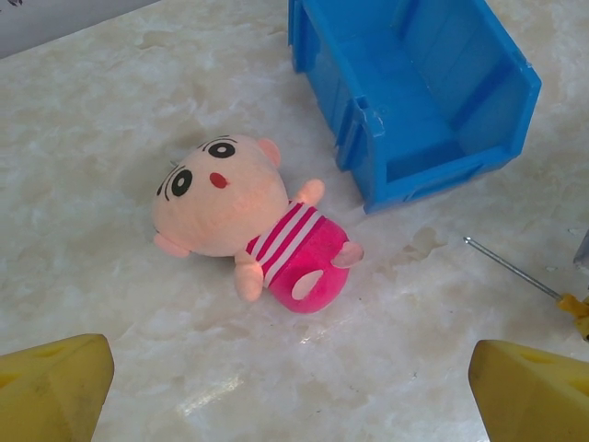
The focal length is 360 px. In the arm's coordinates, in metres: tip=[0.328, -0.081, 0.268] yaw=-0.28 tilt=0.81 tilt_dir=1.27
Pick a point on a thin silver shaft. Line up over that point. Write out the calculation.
Thin silver shaft: at (469, 239)
Spot straight below the gripper: (282, 356)
Gap right in the image: about 0.190 m
Gap up in the image: about 0.114 m
Image right, in the arm's axes = (cos(yaw), sin(yaw)) = (cos(-0.28), sin(-0.28)) = (0.961, -0.276)
Image up, in the arm's axes = (-sin(yaw), cos(yaw)) = (0.276, 0.961)
Move = gap right * image right + gap up * image up = 0.190 * (0.961, -0.276) + 0.114 * (0.276, 0.961) = (0.214, 0.057) m
New position = tip + move = (0.328, -0.081) + (0.214, 0.057) = (0.542, -0.024) m
Distance to move = sqrt(0.214^2 + 0.057^2) = 0.221 m
Lined up before moving (within 0.02 m)? 0.221 >= 0.02, so no
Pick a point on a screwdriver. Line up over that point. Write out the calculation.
Screwdriver: at (567, 303)
Spot straight below the gripper: (282, 356)
Gap right in the image: about 0.248 m
Gap up in the image: about 0.045 m
Image right, in the arm's axes = (cos(yaw), sin(yaw)) = (cos(-0.28), sin(-0.28)) = (0.961, -0.276)
Image up, in the arm's axes = (-sin(yaw), cos(yaw)) = (0.276, 0.961)
Move = gap right * image right + gap up * image up = 0.248 * (0.961, -0.276) + 0.045 * (0.276, 0.961) = (0.251, -0.025) m
New position = tip + move = (0.328, -0.081) + (0.251, -0.025) = (0.579, -0.106) m
Distance to move = sqrt(0.251^2 + (-0.025)^2) = 0.252 m
Lined up before moving (within 0.02 m)? 0.252 >= 0.02, so no
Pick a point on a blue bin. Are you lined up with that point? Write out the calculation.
Blue bin: at (426, 89)
Spot straight below the gripper: (282, 356)
Gap right in the image: about 0.164 m
Gap up in the image: about 0.294 m
Image right, in the arm's axes = (cos(yaw), sin(yaw)) = (cos(-0.28), sin(-0.28)) = (0.961, -0.276)
Image up, in the arm's axes = (-sin(yaw), cos(yaw)) = (0.276, 0.961)
Move = gap right * image right + gap up * image up = 0.164 * (0.961, -0.276) + 0.294 * (0.276, 0.961) = (0.239, 0.237) m
New position = tip + move = (0.328, -0.081) + (0.239, 0.237) = (0.567, 0.156) m
Distance to move = sqrt(0.239^2 + 0.237^2) = 0.337 m
Lined up (within 0.02 m)? 0.337 >= 0.02, so no
